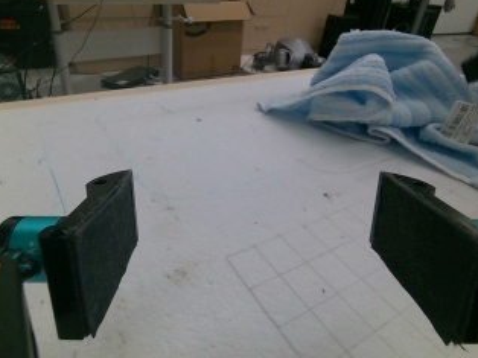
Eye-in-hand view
> For the quickest grab of the towel seen at (384, 90), should the gripper parked at the right or left edge of the picture be used?
right
> Pushed sideways the short way to the frame's border, which border does the towel seen at (384, 90) hit, left or right?
right
